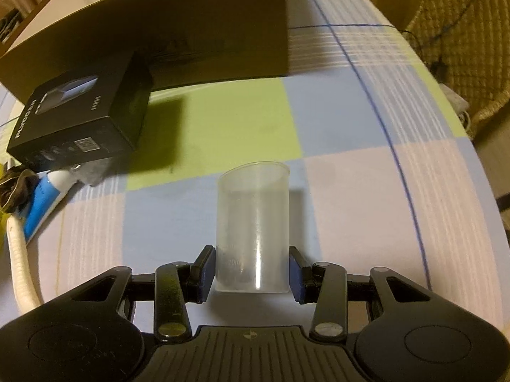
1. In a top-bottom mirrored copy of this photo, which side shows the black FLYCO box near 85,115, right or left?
Left.
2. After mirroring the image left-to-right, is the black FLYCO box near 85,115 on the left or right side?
Right.
